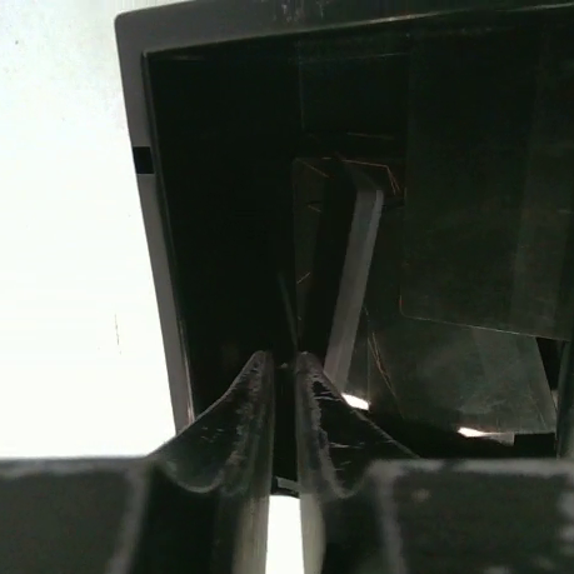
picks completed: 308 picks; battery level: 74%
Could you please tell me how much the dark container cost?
I'm sorry, but the photo doesn't show what the container cost.
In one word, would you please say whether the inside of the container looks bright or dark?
Dark
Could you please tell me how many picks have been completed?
308 picks
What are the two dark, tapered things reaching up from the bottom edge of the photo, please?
They appear to be the fingers of the gripper.
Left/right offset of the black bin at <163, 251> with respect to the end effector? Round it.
Left: 0.03 metres
